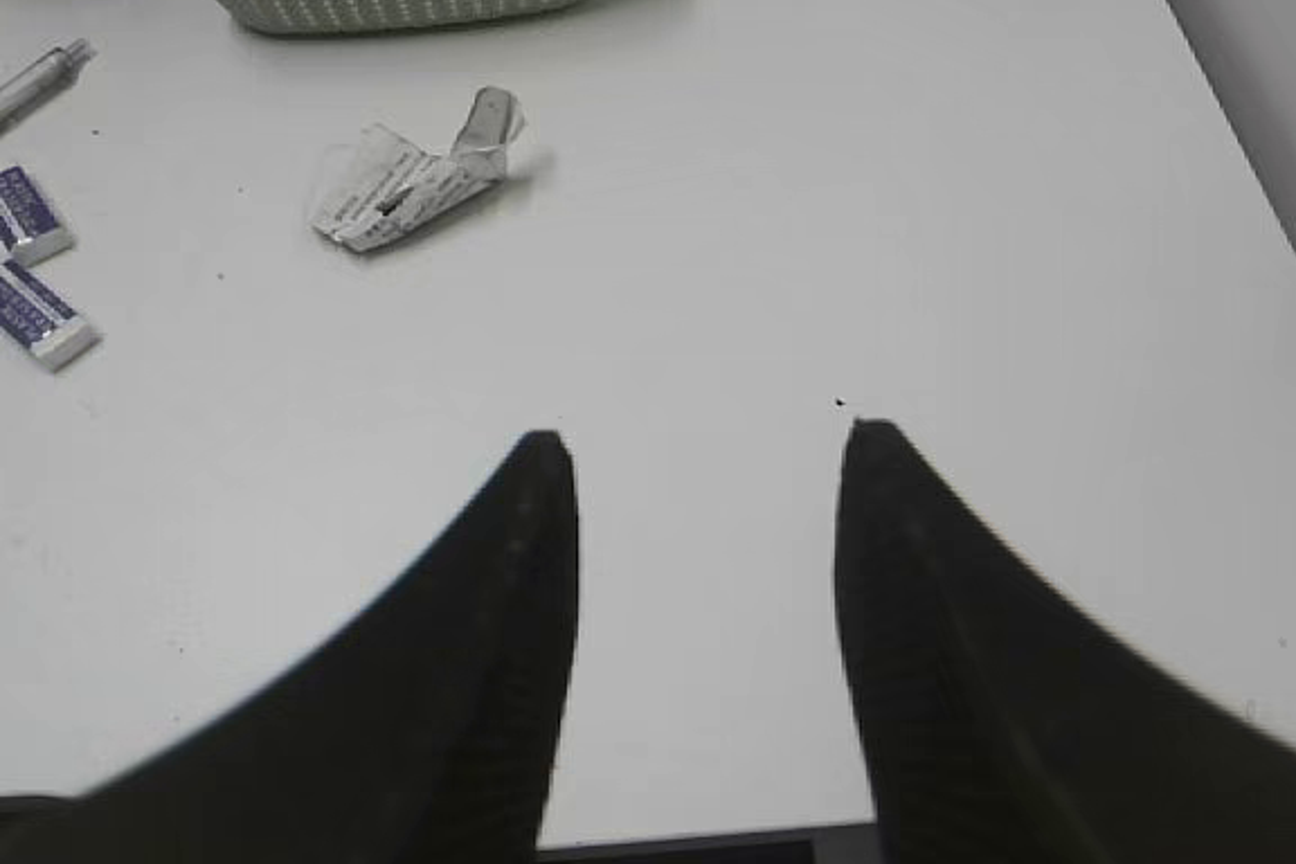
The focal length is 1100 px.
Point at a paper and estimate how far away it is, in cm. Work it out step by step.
Position in the image: (397, 187)
Edge pixels: (312, 224), (519, 109)
Size in the image = √((519 - 312)² + (224 - 109)²) = 237 px
Real size ≈ 9.3 cm
Depth = focal length × real size / size in the image = 1100 × 9.3 / 237 = 43.2 cm
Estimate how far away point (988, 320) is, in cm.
41.3
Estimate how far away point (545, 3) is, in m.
0.51
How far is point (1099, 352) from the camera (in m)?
0.41
